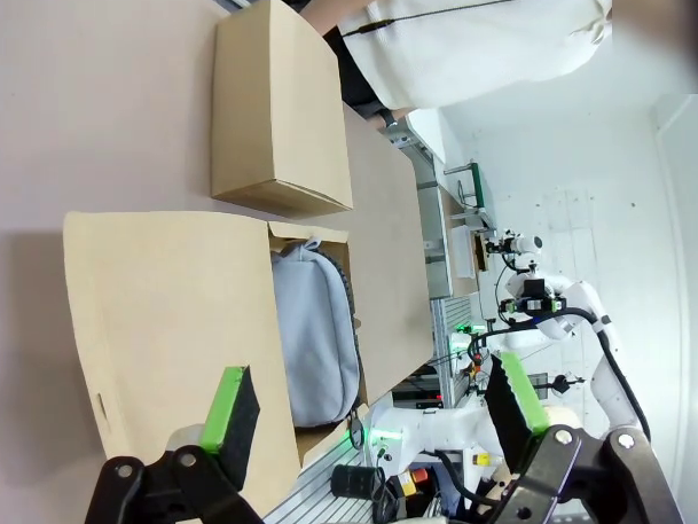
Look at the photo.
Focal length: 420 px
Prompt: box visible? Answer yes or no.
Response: yes

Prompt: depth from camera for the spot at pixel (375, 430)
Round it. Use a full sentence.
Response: Seen from the camera, the spot at pixel (375, 430) lies at a depth of 101 cm.

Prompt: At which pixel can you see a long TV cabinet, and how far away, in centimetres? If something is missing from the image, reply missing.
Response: missing

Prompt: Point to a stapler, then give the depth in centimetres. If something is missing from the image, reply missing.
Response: missing

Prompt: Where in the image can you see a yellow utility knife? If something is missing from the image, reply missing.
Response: missing

